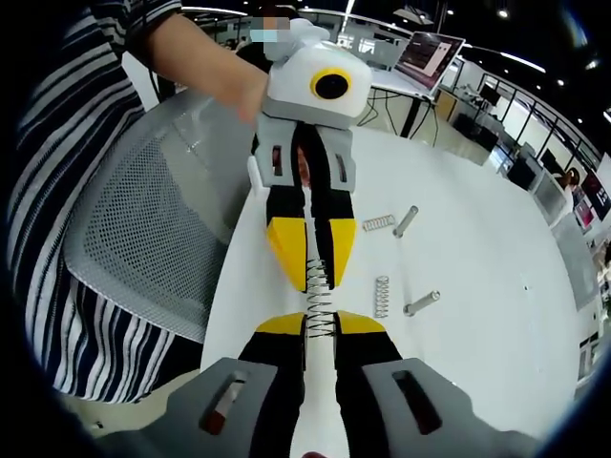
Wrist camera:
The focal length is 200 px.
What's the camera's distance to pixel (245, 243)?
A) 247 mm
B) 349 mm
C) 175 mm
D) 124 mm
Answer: A
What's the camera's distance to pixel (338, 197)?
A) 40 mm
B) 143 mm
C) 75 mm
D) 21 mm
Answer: B
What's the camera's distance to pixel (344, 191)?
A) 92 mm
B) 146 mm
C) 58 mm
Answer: B
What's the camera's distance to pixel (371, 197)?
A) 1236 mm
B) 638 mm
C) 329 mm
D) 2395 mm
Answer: C
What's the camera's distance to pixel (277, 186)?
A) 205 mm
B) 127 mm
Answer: B
